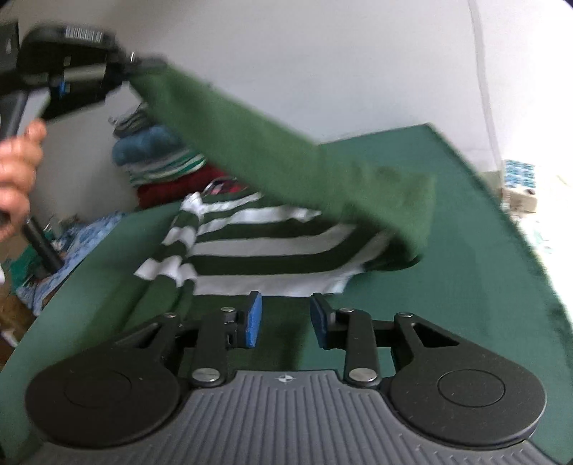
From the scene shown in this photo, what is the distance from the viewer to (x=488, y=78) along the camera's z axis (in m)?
0.365

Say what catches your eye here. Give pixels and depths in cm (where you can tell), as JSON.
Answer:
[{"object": "green table", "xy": [465, 250], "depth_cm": 18.7}, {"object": "green-and-white striped sweater", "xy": [272, 243], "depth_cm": 27.9}, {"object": "green sleeve", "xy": [251, 143]}]

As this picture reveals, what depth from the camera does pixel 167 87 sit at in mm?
195

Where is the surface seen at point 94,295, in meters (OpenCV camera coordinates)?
(-0.280, 0.086, 0.307)

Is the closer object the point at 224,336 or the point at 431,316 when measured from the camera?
the point at 224,336

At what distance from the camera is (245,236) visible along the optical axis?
30.0 cm

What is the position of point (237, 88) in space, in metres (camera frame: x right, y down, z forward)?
(-0.111, -0.335, 0.529)

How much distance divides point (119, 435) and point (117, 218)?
66.6cm

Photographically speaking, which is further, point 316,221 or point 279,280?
point 316,221

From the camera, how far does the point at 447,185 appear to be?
26.9 cm

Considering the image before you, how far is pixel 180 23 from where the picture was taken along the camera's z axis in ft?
1.455

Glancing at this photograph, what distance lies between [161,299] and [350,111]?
0.496 m

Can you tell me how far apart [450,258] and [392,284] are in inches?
2.16

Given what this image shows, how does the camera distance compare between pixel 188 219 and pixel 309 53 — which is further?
pixel 309 53

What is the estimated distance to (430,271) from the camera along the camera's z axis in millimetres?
184

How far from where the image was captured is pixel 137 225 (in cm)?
46.7

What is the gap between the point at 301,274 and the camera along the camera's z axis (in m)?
0.228

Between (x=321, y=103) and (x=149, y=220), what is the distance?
0.423 metres
